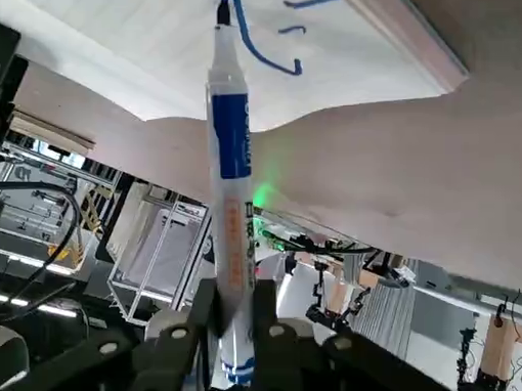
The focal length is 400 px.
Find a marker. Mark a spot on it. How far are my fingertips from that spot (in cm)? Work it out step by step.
Where the fingertips would meet: pixel (240, 295), depth ≈ 15.6 cm
Marker: pixel (227, 118), depth ≈ 12.2 cm
Ahead = object depth − fingertip depth = 12.2 − 15.6 = -3.4 cm
Right of the fingertips ≈ -0.2 cm
Down from the fingertips ≈ -6.6 cm
Distance = √(ahead² + right² + down²) = √((-3.4)² + (-0.2)² + (-6.6)²) = 7.4 cm
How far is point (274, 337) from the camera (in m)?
0.105
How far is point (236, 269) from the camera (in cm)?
13.2
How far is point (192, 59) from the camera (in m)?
0.178
